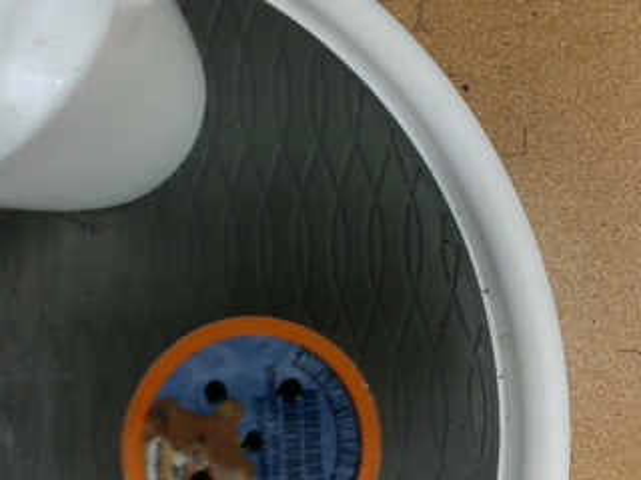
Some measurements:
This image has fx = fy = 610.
How much more remote from the camera is point <127, 353> than point <183, 407>, in m?
0.043 m
Need depth of point <73, 453> from the camera. (Unit: m)
0.164 m
Does point <253, 187> appear closer to the camera than point <589, 179> in this picture? Yes or no?
Yes
